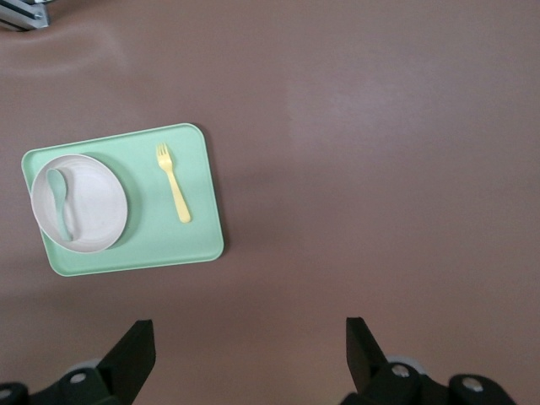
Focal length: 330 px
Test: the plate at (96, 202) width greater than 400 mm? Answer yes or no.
No.
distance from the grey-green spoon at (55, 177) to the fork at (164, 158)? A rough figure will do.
Approx. 216 mm.
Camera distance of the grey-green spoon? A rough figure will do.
Approx. 619 mm.
